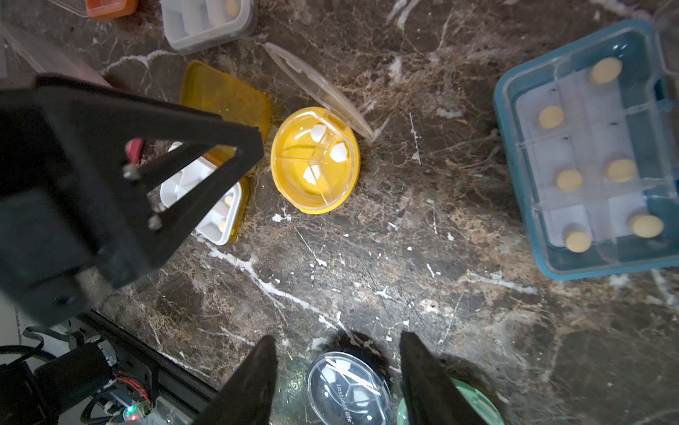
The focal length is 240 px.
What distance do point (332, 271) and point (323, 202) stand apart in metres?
0.06

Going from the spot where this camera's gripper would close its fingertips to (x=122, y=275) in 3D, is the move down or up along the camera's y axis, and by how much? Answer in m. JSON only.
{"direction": "up", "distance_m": 0.027}

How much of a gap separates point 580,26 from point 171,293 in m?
0.42

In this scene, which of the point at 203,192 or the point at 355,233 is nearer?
the point at 203,192

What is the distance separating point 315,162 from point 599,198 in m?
0.18

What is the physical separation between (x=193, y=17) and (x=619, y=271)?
0.34 m

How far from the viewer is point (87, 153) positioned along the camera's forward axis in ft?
0.24

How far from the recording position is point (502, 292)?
163 millimetres

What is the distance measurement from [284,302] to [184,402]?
0.746 ft

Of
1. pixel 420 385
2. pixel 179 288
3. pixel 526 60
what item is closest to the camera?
pixel 420 385

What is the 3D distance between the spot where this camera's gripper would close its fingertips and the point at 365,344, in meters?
0.13

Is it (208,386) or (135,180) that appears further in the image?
(208,386)

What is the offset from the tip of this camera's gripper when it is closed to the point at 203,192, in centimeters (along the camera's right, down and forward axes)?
(-6.7, -5.9, 2.1)

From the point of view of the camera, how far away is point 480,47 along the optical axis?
0.15 m

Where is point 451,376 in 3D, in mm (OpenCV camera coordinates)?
(87, 119, 183)

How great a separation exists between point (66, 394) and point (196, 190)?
15.58 inches

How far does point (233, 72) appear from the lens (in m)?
0.21

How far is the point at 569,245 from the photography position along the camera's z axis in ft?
0.45

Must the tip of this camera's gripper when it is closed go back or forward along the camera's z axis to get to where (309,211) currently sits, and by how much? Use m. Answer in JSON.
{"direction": "forward", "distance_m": 0.093}

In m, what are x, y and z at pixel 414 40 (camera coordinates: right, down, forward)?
(0.051, -0.107, 0.160)

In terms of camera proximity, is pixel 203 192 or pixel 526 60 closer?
pixel 203 192

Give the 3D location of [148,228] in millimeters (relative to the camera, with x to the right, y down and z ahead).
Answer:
(-77, 6, 96)

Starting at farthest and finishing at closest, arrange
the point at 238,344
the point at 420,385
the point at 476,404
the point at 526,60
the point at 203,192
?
the point at 238,344
the point at 476,404
the point at 526,60
the point at 203,192
the point at 420,385

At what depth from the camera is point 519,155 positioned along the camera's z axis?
0.440 feet

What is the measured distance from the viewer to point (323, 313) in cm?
21.6

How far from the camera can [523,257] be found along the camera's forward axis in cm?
15.5

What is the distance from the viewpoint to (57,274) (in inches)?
3.11
